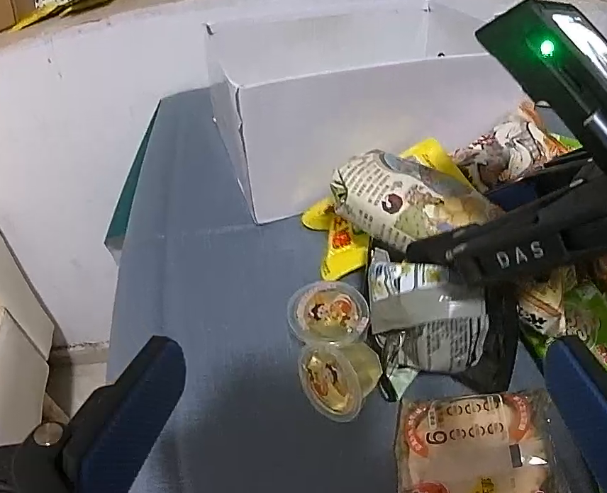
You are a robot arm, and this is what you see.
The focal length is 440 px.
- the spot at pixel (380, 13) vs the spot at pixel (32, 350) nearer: the spot at pixel (380, 13)
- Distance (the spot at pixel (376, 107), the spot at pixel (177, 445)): 26.5 centimeters
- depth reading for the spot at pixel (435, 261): 21.1 centimeters
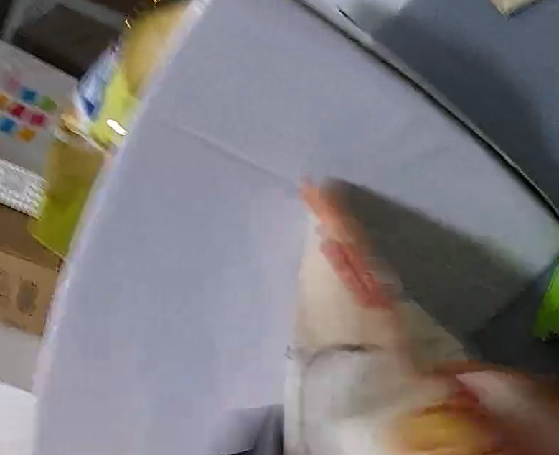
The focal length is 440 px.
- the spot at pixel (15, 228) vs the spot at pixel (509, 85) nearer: the spot at pixel (509, 85)
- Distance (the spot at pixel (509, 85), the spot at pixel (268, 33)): 13.5 centimeters
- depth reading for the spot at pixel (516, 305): 11.9 centimeters
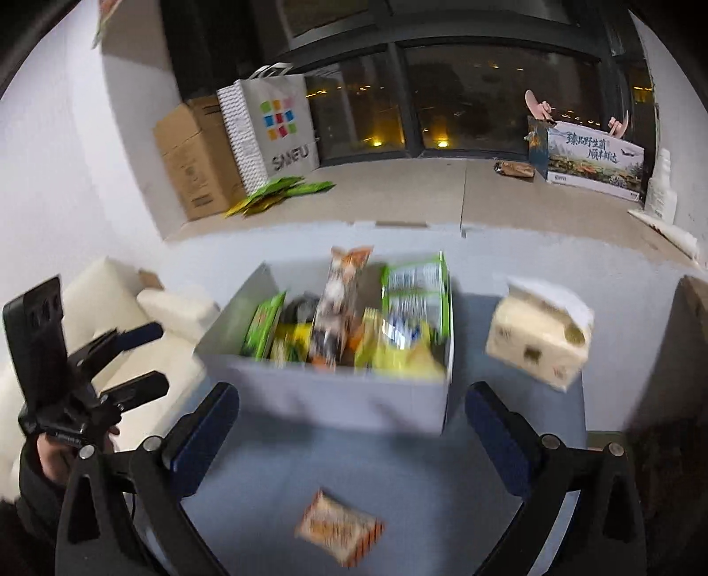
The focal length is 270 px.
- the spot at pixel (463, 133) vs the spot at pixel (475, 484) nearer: the spot at pixel (475, 484)
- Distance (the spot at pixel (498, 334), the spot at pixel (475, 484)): 17.8 centimeters
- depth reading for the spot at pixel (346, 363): 33.0 centimeters
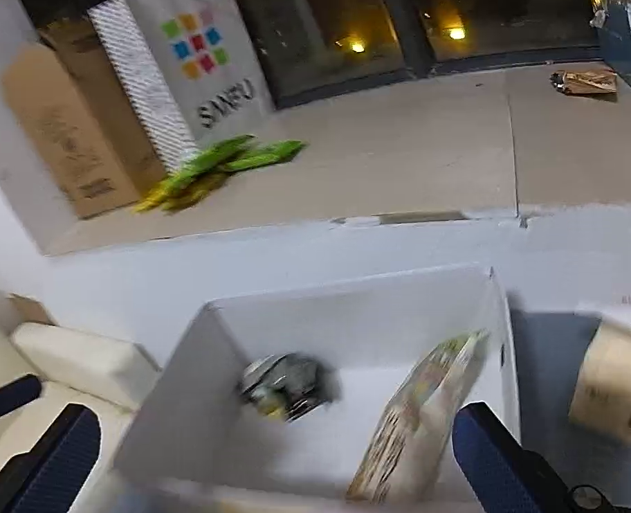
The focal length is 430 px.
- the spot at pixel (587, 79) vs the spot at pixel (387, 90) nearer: the spot at pixel (587, 79)
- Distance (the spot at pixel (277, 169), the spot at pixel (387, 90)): 34.2 centimeters
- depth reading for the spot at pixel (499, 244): 37.9 centimeters
